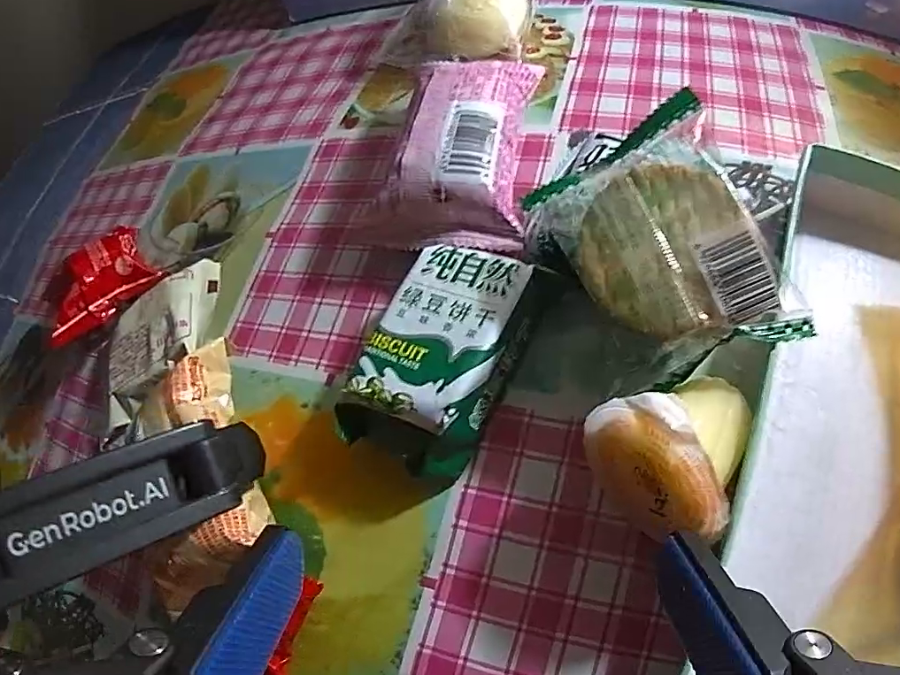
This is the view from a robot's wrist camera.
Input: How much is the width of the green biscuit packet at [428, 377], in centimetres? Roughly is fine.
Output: 5 cm.
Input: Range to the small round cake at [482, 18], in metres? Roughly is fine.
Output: 0.22 m.
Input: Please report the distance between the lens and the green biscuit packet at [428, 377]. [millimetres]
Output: 159 mm.
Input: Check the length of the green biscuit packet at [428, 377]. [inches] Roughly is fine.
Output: 3 in.
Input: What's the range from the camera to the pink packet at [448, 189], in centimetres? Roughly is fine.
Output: 18 cm.
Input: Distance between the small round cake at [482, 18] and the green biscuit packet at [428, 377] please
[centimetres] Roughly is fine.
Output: 19 cm.
